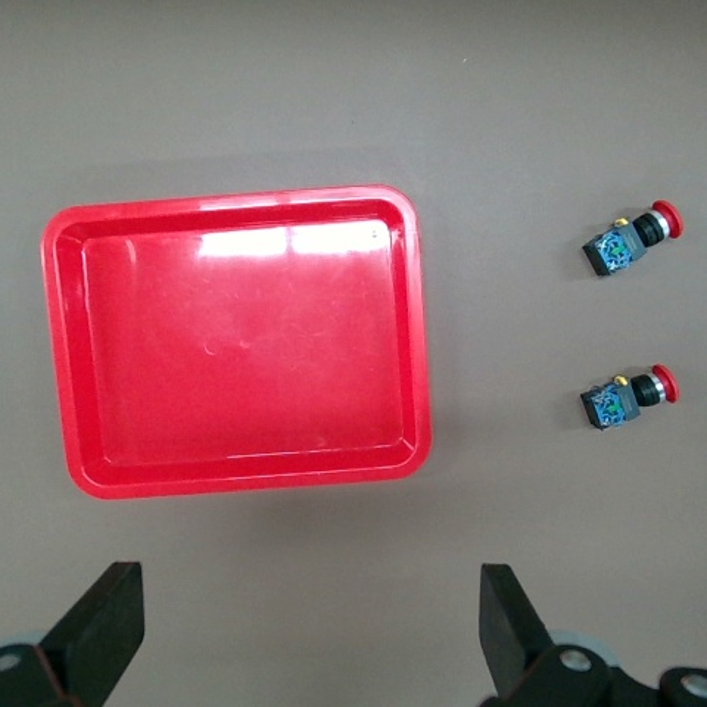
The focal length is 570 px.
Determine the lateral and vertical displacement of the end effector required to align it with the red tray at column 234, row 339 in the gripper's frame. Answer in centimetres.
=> Left by 9.8 centimetres, up by 4.8 centimetres
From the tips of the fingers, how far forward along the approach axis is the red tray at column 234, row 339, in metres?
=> 0.379 metres
